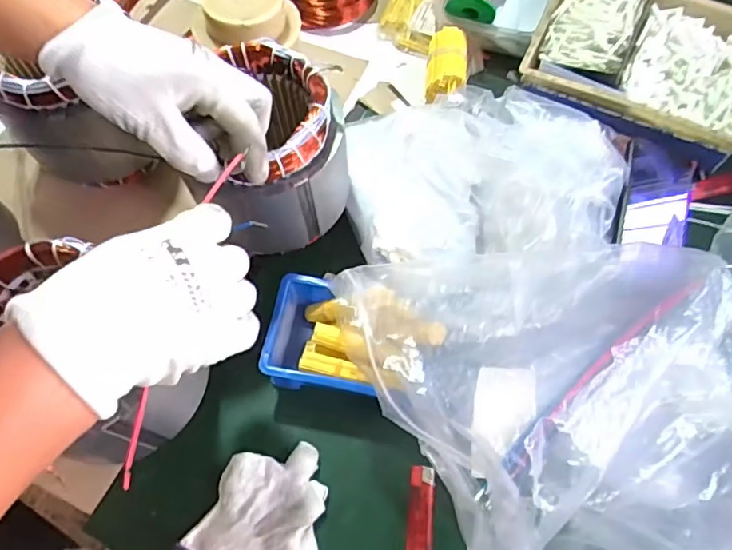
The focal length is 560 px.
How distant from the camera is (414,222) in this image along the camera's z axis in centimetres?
57.5

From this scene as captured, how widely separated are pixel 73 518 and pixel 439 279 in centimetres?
38.7

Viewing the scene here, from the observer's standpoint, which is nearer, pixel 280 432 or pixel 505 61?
pixel 280 432

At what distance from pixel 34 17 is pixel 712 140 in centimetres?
61.1

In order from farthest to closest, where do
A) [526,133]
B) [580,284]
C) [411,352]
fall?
[526,133], [580,284], [411,352]

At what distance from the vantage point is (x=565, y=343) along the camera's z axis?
513 millimetres

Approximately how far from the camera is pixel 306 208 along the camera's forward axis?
1.658ft

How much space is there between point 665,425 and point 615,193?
0.774ft

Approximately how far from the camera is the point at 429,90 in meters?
0.651

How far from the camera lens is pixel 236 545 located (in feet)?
1.520

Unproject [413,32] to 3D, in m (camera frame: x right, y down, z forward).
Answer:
(0.061, -0.309, 0.711)

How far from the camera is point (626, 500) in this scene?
422mm

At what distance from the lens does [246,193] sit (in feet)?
1.553

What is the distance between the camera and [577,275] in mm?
481

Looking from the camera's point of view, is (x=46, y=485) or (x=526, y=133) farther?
(x=526, y=133)

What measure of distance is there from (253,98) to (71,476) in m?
0.378

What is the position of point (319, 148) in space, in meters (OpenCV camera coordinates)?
(-0.040, -0.108, 0.474)

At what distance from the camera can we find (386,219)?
576mm

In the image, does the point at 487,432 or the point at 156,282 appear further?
the point at 487,432

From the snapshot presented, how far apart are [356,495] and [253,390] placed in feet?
0.443

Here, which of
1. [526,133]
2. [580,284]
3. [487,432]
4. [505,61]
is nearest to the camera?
[580,284]

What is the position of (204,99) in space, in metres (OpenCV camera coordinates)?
(-0.112, -0.121, 0.385)

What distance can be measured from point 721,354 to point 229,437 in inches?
16.96
